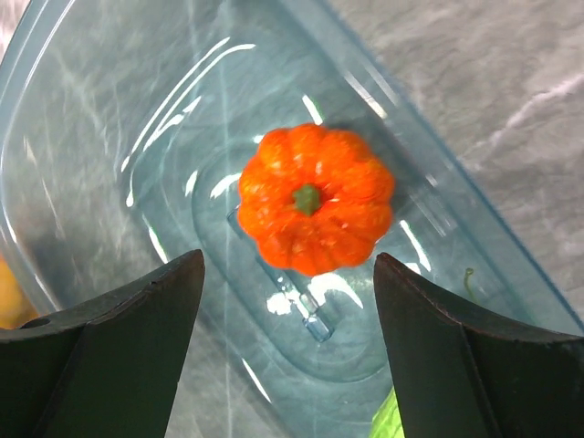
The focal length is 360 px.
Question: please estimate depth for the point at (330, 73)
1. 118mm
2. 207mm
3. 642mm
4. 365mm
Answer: 2. 207mm

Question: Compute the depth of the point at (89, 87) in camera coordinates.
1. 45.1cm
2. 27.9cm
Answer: 2. 27.9cm

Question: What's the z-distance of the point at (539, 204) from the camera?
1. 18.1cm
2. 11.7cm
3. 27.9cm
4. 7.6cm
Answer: 1. 18.1cm

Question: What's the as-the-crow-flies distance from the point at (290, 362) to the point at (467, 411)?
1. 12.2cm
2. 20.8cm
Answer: 2. 20.8cm

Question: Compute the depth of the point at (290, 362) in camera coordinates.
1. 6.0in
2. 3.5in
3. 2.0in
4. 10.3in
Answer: 4. 10.3in

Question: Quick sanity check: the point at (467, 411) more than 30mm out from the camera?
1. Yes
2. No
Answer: 1. Yes

